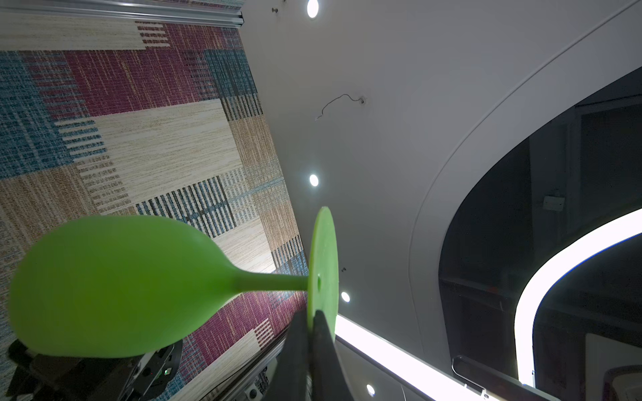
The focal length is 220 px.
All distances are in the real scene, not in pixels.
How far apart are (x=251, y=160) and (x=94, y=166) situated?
0.382 m

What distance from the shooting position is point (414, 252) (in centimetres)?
185.1

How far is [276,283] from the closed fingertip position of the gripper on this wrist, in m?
0.021

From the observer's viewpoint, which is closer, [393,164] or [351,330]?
[351,330]

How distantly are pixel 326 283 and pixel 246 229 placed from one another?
664mm

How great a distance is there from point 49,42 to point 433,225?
6.397 feet

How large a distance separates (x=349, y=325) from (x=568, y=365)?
2.170 meters

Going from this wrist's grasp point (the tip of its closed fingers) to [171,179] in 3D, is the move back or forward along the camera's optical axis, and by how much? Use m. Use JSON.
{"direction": "forward", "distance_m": 0.509}

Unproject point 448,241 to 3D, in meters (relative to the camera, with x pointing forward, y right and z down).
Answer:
(1.788, 1.123, 0.356)

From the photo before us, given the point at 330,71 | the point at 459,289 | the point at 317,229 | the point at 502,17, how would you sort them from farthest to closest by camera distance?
the point at 459,289 > the point at 330,71 > the point at 502,17 > the point at 317,229

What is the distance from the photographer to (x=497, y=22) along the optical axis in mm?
1057

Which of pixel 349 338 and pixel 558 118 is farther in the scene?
pixel 558 118

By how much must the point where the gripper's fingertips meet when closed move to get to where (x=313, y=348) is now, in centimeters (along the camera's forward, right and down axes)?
(-2.1, 0.3, -0.4)

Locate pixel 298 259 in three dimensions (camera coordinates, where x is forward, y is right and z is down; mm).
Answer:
(876, -39, 239)

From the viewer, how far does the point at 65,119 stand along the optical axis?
481mm

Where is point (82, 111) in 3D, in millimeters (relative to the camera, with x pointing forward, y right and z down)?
(498, -500, -171)

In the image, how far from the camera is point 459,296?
2.021 m

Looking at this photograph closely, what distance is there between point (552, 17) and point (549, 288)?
1279 mm

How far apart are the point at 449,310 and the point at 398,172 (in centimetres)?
123.7

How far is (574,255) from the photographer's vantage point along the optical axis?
1.114 m

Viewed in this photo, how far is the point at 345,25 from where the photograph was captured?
159.0 cm

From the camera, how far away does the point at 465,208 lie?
1774 mm

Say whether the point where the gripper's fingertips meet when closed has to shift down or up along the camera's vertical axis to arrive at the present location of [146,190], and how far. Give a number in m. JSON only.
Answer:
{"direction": "up", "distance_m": 0.059}

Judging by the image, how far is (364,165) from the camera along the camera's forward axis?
1906 millimetres

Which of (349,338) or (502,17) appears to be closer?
(349,338)

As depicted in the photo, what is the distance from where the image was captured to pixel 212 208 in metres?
0.667

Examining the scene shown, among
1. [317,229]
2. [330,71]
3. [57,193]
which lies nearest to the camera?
[317,229]
